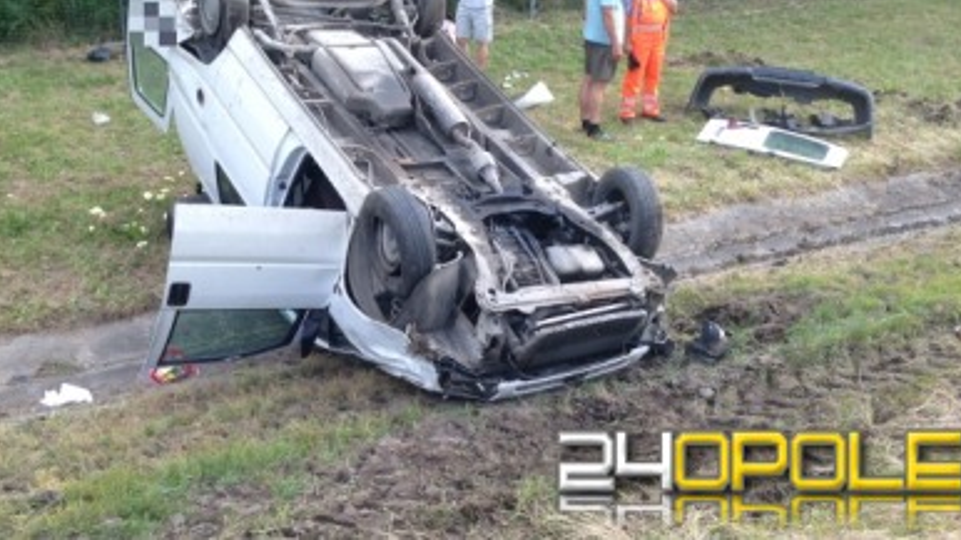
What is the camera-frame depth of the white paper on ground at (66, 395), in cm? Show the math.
Opposite edges: (39, 402), (93, 395)
Physical size across the view ≈ 26.1 cm
Size in the image = √((93 − 39)² + (402 − 395)²) = 54 px
Focal length ≈ 1180 px
Depth = focal length × physical size ÷ size in the image = 1180 × 26.1 ÷ 54 = 570.3 cm
